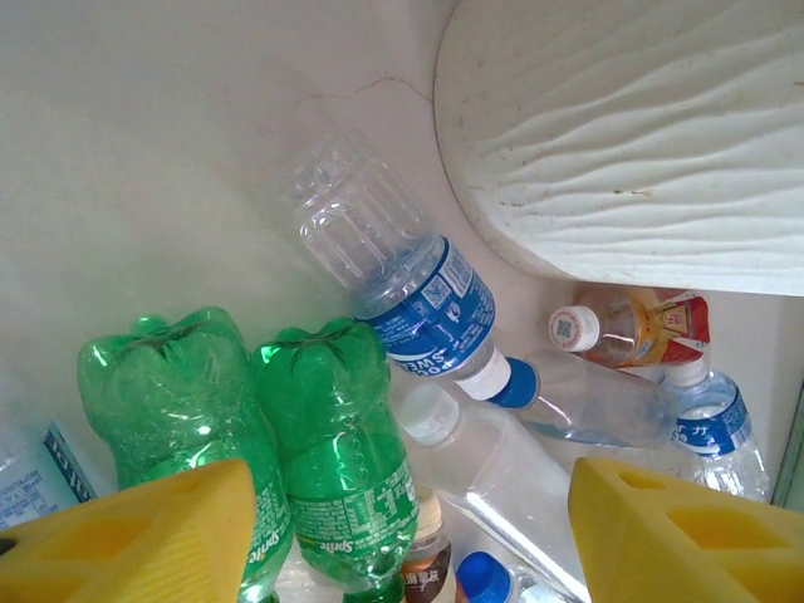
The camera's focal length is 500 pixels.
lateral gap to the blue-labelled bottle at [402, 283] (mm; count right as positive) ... -3
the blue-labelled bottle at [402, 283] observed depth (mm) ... 229
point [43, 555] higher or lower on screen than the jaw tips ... lower
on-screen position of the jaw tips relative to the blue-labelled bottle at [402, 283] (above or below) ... below
